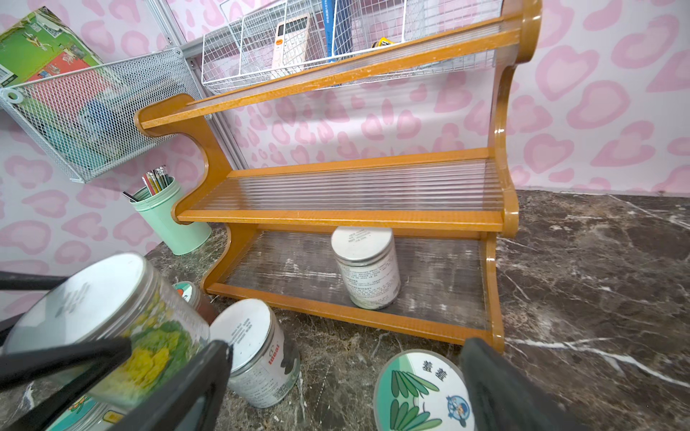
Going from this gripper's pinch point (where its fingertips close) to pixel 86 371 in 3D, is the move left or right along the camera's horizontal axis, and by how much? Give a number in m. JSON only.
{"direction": "left", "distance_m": 0.155}

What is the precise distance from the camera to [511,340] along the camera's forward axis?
0.973ft

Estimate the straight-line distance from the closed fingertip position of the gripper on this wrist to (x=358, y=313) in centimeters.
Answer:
26.8

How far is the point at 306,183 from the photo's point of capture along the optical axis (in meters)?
0.41

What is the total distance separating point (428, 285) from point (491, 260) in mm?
97

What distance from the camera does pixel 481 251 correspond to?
37.3 centimetres

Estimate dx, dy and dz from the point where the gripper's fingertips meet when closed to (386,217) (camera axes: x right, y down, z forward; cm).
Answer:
(5.0, -5.0, 18.1)

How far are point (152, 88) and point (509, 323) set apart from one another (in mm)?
868

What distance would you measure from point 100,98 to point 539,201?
94.3cm

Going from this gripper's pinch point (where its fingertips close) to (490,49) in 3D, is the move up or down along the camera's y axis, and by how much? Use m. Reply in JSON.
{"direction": "up", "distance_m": 0.170}

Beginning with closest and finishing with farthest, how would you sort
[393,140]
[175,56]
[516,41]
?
[516,41] → [393,140] → [175,56]

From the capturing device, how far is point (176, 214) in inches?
16.41

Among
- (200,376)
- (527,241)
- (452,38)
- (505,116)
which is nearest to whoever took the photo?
(200,376)

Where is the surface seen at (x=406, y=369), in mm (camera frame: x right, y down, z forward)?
(59, 132, 223)

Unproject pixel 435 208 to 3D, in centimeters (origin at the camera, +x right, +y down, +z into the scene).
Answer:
(10.6, -0.9, 27.4)

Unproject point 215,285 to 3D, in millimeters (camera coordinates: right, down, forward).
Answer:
(-247, 126, 471)

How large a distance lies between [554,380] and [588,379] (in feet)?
0.10

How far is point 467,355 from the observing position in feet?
0.29

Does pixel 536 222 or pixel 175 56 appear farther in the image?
pixel 175 56

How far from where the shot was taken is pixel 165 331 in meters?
0.19

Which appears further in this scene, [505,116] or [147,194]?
[147,194]

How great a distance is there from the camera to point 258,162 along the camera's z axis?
2.876ft

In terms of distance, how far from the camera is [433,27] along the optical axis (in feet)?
1.44

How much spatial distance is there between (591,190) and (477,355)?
1.795ft

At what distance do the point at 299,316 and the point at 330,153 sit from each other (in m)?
0.44

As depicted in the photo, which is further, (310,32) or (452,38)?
(310,32)

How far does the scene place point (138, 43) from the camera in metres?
0.65
